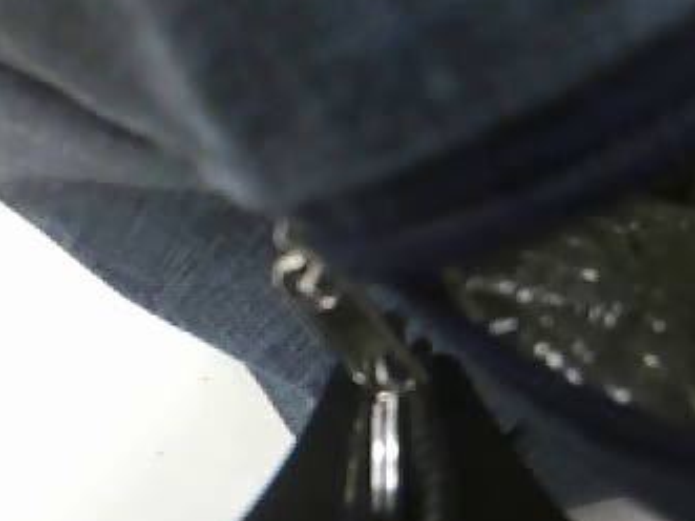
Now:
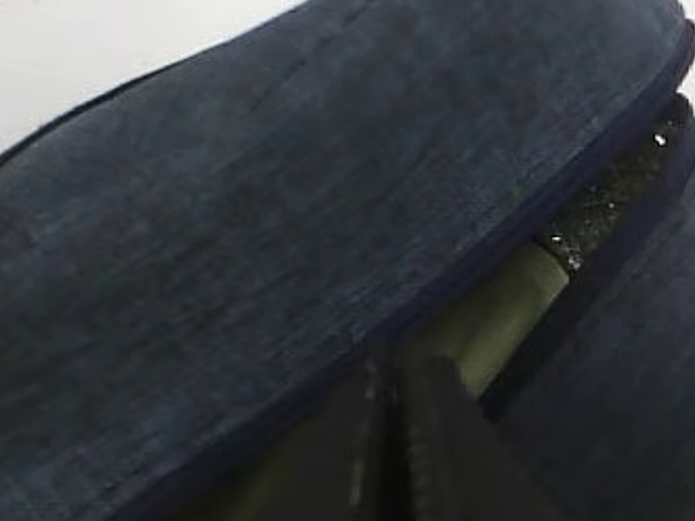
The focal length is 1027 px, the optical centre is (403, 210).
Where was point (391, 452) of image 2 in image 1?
on the gripper
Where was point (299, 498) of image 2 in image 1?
on the gripper
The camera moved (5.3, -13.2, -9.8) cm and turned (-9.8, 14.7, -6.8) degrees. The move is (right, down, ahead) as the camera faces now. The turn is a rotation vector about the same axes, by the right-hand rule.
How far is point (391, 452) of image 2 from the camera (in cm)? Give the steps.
In image 1: it moves with the camera, so can't triangulate
Depth ≈ 10.0 cm
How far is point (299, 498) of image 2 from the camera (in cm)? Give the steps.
In image 1: it moves with the camera, so can't triangulate
Depth ≈ 8.7 cm
